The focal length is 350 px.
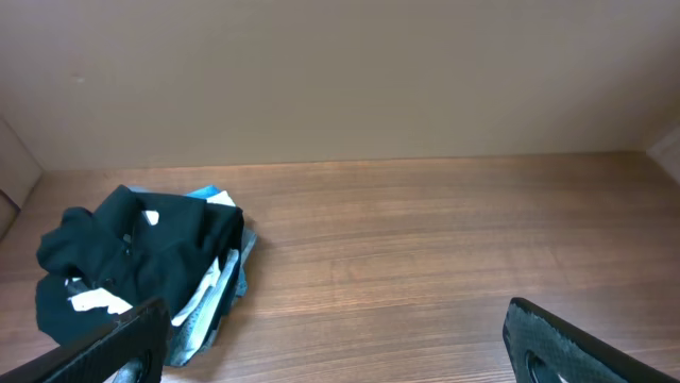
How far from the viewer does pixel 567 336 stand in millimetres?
70

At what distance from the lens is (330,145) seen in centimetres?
80.7

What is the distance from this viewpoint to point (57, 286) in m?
0.484

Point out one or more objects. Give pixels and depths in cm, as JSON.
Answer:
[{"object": "plain wall", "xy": [340, 73], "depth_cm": 65.6}, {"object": "white garment", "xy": [213, 282], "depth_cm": 53.2}]

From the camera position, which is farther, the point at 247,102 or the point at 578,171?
the point at 578,171

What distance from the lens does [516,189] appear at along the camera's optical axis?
836mm

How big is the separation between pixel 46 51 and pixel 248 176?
41.0 cm

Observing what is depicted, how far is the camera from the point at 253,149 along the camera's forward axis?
0.789 m

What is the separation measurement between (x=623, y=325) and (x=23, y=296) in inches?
42.32

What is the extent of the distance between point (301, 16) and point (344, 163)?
0.370 meters

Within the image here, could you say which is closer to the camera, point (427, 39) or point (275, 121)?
point (427, 39)

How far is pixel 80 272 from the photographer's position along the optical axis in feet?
1.502

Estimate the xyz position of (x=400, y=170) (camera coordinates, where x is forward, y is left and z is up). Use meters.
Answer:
(0.849, -0.145, 0.054)

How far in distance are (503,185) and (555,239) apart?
16.8 centimetres

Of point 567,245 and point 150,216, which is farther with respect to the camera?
point 567,245

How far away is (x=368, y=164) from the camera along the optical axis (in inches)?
33.66

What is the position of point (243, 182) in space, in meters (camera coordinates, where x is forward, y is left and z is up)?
(0.792, 0.222, 0.024)

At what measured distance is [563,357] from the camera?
72 mm
